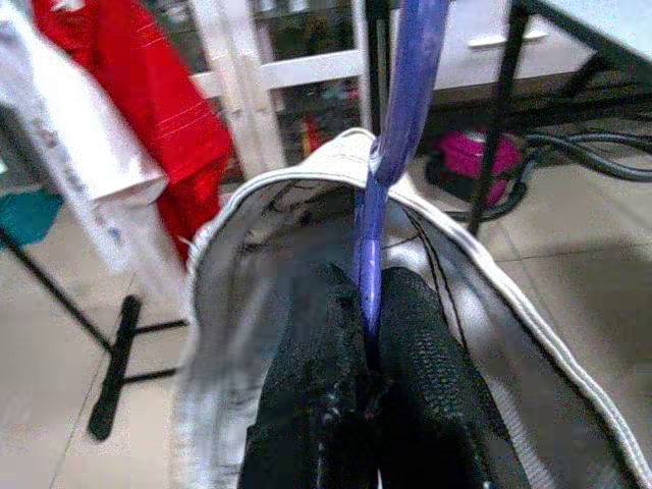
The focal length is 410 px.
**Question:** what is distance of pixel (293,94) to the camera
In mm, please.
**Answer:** 1020 mm

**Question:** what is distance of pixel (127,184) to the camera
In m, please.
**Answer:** 0.488 m

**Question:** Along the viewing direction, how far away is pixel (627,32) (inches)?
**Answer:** 12.7 in

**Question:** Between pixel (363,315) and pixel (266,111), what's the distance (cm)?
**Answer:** 101.2 cm

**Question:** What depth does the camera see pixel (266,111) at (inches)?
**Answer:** 40.1 in

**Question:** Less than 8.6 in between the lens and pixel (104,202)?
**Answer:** no

